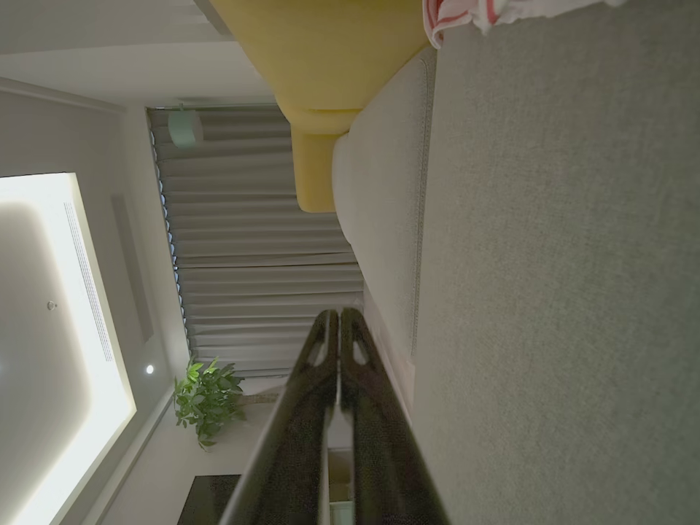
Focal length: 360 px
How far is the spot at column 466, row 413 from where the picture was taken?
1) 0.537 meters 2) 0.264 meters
2
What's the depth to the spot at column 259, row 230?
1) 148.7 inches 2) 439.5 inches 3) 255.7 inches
1
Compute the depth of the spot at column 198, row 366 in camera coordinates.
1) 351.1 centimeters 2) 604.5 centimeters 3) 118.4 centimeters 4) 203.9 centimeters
1
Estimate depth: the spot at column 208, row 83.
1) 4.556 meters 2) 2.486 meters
2
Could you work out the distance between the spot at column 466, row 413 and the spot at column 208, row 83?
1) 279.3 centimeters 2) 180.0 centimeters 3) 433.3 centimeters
1
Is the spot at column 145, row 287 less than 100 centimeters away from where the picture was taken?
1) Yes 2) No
2
